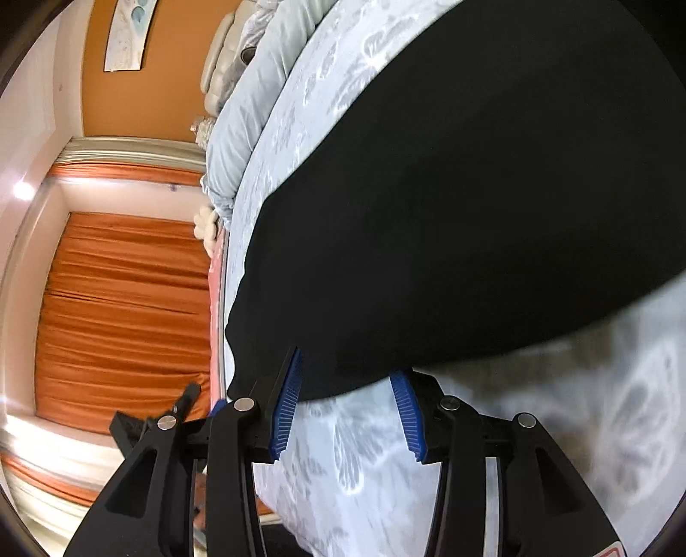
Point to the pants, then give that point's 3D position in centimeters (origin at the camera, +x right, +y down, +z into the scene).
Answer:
[472, 205], at (4.9, -3.2, 9.1)

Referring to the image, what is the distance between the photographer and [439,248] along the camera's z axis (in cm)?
10.5

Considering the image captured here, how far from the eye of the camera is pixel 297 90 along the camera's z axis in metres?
0.429

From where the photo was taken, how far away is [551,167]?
0.204ft

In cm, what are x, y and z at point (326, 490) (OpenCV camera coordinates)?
(-1.6, 17.6, 18.2)

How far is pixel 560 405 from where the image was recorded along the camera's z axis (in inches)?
2.40

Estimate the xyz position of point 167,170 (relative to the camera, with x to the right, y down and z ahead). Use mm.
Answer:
(-1397, -931, 1600)

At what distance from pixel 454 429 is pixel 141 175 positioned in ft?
7.872

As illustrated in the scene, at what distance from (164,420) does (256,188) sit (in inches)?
25.68

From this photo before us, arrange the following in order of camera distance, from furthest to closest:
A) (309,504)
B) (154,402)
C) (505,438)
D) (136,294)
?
(136,294) → (154,402) → (309,504) → (505,438)

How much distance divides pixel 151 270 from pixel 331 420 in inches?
98.63

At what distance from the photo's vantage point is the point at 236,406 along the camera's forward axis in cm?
7.5

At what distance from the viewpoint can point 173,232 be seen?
2.196m

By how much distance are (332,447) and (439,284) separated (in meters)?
0.156

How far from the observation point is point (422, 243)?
113 mm

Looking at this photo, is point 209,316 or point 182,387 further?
point 209,316

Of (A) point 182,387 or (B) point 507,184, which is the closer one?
(B) point 507,184

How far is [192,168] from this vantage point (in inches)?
67.65
